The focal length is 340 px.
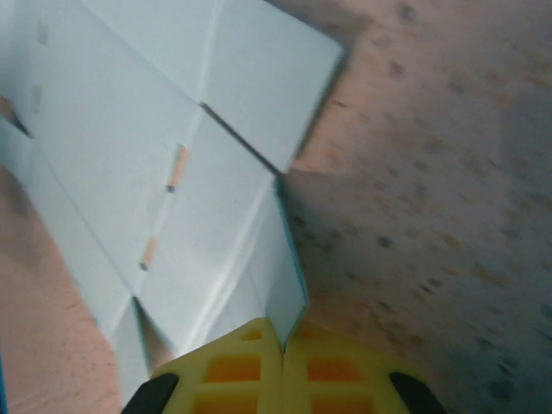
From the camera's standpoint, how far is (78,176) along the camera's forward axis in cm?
19.0

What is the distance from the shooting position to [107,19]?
150 millimetres

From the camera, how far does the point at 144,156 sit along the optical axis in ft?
0.48

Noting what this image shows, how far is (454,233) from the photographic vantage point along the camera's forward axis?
7.3cm

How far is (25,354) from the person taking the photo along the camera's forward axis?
31.2cm

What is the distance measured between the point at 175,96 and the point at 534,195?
0.377ft

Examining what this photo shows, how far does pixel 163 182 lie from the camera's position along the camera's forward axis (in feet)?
0.45

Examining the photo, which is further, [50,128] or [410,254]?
[50,128]

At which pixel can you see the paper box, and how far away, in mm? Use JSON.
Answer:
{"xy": [172, 129], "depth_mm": 130}

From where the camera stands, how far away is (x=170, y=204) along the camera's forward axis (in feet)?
0.45

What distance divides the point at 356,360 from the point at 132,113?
134 millimetres

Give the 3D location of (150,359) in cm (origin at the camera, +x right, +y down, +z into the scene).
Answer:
(-6.2, 7.2, 16.3)

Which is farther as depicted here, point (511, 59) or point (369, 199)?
point (369, 199)

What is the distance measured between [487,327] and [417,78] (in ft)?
0.18

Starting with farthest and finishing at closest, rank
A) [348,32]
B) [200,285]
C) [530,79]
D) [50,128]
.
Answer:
[50,128] > [200,285] > [348,32] > [530,79]

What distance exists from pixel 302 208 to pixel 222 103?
0.148 ft

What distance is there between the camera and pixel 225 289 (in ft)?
0.40

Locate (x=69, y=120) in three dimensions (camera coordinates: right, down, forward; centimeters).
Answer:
(-11.7, -5.1, 18.9)
